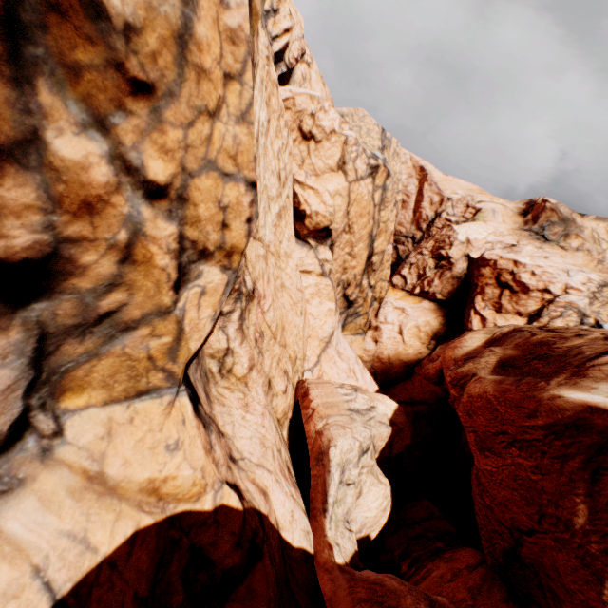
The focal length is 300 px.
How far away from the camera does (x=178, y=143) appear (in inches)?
219

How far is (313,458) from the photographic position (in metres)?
13.0

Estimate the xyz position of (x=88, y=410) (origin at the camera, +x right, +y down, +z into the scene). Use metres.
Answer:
(-4.71, 2.34, 6.66)

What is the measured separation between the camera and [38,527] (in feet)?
18.5

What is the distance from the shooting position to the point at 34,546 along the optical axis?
5.46m

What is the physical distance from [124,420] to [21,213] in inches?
189

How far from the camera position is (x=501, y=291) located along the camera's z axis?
1150 inches

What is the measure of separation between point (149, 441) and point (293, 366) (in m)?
11.2

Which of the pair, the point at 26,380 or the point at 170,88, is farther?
the point at 26,380

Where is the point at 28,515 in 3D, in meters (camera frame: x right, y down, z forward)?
(-5.13, 3.93, 5.65)

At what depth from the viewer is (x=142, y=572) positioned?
6.18 metres

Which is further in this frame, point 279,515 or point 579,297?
point 579,297

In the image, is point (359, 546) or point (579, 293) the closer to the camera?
point (359, 546)

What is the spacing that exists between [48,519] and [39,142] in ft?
21.7

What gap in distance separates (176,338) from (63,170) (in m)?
4.04

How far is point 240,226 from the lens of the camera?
25.4 feet

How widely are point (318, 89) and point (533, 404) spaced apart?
2746 cm

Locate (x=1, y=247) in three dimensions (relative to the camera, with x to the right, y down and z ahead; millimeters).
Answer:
(-4316, -806, 4336)

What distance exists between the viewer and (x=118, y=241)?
5414mm

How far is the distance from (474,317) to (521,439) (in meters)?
20.3

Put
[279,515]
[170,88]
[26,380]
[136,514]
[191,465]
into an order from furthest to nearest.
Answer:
[279,515] → [191,465] → [136,514] → [26,380] → [170,88]

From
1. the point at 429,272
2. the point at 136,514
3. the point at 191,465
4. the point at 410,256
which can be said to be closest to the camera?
the point at 136,514

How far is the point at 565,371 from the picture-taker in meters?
11.7
